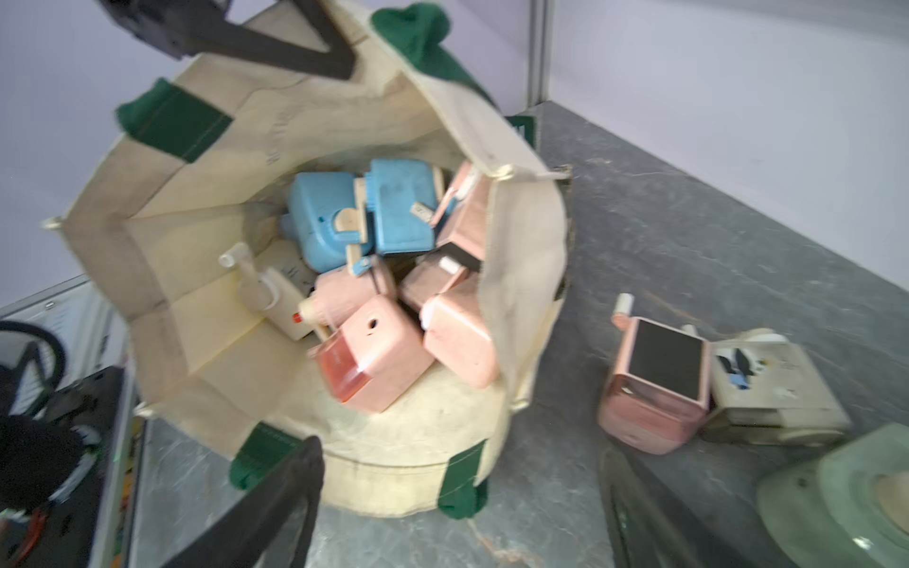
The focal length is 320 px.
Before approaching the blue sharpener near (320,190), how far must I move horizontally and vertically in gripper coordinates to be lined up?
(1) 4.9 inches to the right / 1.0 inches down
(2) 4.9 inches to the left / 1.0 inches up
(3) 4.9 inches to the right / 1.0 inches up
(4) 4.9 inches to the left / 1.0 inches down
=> (2)
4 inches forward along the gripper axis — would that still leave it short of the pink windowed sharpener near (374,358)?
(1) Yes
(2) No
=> (1)
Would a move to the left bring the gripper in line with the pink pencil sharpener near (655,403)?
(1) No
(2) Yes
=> (1)
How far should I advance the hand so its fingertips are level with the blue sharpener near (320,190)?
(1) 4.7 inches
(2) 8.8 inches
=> (2)
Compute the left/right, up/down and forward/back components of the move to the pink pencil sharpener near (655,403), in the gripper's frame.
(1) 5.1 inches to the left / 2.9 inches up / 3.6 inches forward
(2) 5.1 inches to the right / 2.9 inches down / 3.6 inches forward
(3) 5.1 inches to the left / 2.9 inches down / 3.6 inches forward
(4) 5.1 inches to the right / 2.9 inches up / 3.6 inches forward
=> (2)
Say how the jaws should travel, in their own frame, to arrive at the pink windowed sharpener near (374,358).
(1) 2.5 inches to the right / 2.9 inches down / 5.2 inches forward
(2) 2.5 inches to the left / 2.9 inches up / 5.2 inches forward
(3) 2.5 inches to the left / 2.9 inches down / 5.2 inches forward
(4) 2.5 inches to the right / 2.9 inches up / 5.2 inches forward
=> (3)
